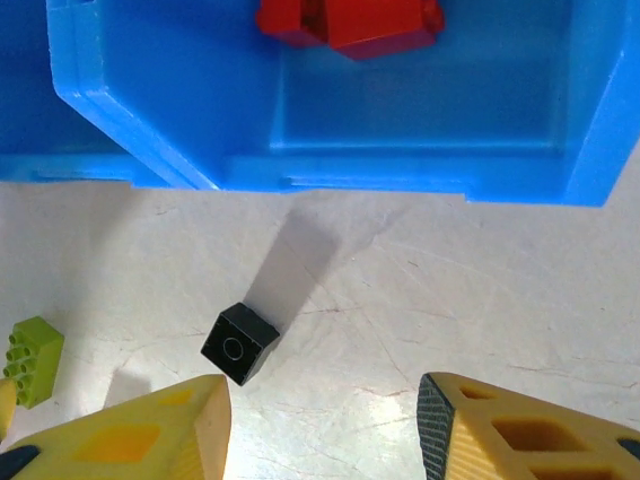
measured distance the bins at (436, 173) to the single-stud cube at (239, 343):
5.8 in.
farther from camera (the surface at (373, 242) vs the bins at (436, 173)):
The surface at (373, 242).
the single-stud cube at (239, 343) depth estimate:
9.6 in.
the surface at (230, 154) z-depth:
7.3 in.
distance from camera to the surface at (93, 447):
2.6 in.
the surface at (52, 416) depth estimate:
14.2 in.
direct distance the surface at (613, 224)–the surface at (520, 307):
2.1 in.
